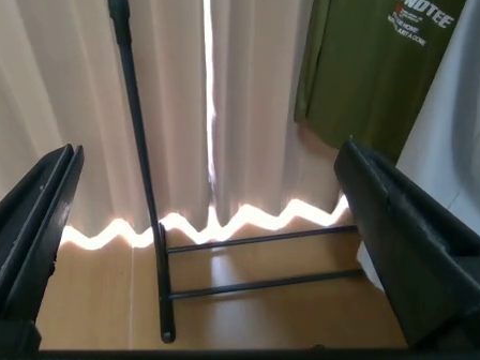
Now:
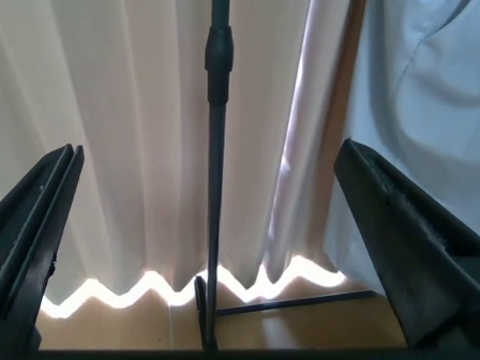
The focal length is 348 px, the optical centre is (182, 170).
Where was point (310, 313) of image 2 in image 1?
[253, 251]
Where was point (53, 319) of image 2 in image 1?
hidden
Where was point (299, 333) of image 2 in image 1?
[242, 269]
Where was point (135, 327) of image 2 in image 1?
[102, 263]
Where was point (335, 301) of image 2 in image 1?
[277, 240]
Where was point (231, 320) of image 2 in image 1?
[184, 257]
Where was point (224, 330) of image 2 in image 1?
[179, 266]
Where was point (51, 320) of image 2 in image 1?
hidden
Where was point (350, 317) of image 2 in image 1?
[288, 253]
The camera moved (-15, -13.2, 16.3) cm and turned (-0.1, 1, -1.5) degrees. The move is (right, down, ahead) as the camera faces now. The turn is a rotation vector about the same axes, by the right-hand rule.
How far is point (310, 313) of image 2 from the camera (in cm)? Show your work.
Match in image 1: (253, 251)
Lens distortion: small
Corrected for the turn = (253, 251) rotated by (0.1, -1, 1.5) degrees = (245, 252)
Parallax in x = 245 - 310 = -65 px
Pixels from centre = 245 - 182 = 63 px
Depth = (focal length · move right - pixels from centre · move ahead) / parallax = (348 · (-15) - 63 · 16.3) / (-65) = (-5220 - 1026.9) / (-65) = -6246.9 / (-65) = 96.1 cm
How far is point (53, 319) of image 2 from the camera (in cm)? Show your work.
Match in image 1: hidden, so can't triangulate
Depth by eye ≈ 94.0 cm
